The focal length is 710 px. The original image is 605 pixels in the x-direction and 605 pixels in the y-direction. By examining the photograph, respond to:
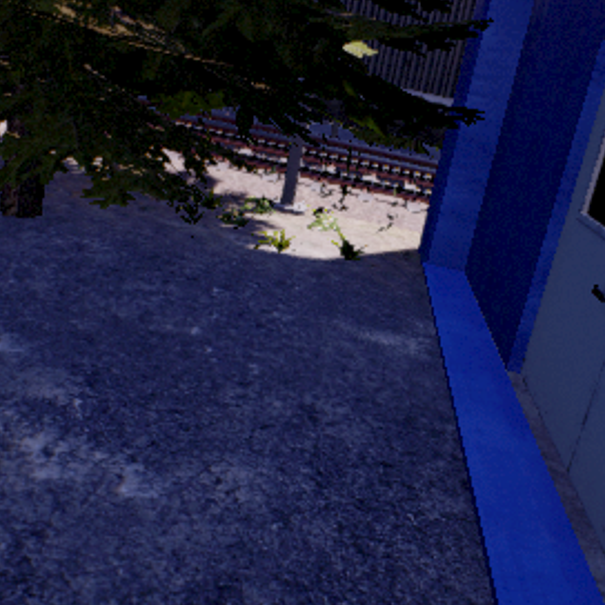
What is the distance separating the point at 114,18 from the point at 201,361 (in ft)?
7.01

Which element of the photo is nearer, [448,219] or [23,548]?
[23,548]

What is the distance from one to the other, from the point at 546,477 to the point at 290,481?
1.51 m

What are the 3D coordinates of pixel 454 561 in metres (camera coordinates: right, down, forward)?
(0.71, 1.19, 3.20)

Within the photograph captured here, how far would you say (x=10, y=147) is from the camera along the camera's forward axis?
19.4 feet

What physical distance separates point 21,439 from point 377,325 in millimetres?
3214

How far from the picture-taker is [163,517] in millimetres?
3199

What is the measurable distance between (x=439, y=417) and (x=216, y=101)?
6875mm

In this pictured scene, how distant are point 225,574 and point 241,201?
749cm

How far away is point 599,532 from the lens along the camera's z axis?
344 cm

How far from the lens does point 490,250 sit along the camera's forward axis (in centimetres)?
701

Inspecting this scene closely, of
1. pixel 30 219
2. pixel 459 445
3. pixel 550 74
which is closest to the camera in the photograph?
pixel 459 445

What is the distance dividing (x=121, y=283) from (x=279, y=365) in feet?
5.74

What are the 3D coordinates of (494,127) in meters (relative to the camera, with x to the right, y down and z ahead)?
(2.18, -1.95, 7.78)

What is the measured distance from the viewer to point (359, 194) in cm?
1158

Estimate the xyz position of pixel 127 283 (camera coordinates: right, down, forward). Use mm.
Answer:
(-1386, -152, 5981)

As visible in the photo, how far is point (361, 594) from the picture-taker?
2.91m

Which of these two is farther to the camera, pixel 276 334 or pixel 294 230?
pixel 294 230

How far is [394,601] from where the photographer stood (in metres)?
2.90

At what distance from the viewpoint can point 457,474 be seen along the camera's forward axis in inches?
155

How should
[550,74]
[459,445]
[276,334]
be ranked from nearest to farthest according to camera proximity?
[459,445] → [276,334] → [550,74]

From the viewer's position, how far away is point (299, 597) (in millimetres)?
2848

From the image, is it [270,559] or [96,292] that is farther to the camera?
[96,292]
